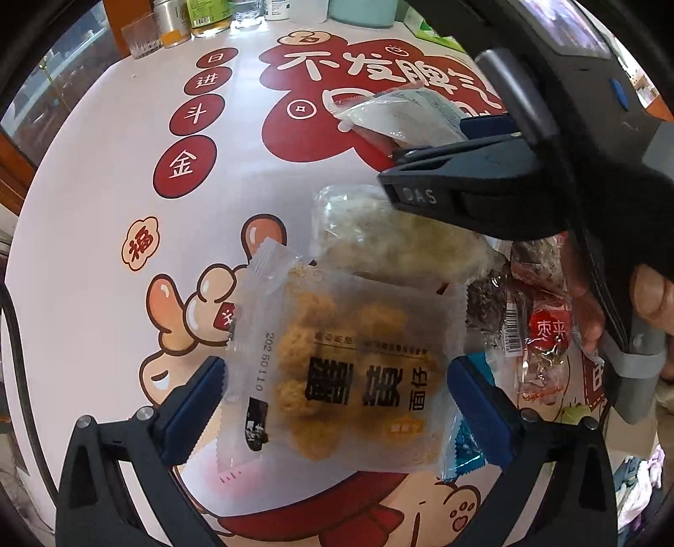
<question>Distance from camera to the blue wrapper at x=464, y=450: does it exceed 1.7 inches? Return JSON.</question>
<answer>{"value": true}</answer>
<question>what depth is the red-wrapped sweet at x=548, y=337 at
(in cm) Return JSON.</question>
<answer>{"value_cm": 12.3}</answer>
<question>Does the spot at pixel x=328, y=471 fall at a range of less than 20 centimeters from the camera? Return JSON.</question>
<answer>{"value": true}</answer>
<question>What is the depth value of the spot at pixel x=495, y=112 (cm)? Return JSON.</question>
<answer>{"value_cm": 21.8}</answer>
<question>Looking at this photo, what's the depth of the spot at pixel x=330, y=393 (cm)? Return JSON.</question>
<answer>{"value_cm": 8.7}</answer>
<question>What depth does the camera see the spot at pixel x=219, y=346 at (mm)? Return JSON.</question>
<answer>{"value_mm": 128}</answer>
